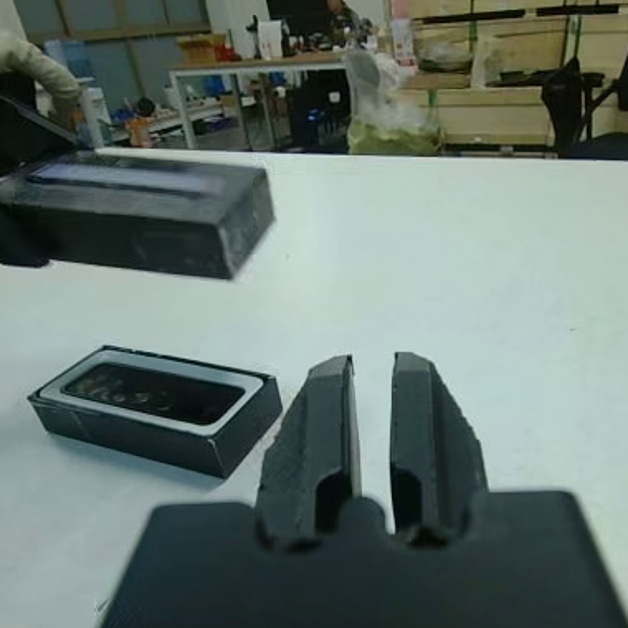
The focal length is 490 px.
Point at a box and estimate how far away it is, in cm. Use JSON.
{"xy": [184, 413], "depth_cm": 20.6}
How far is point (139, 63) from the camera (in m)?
3.977
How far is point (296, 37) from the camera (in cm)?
336.6
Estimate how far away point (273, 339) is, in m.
0.295
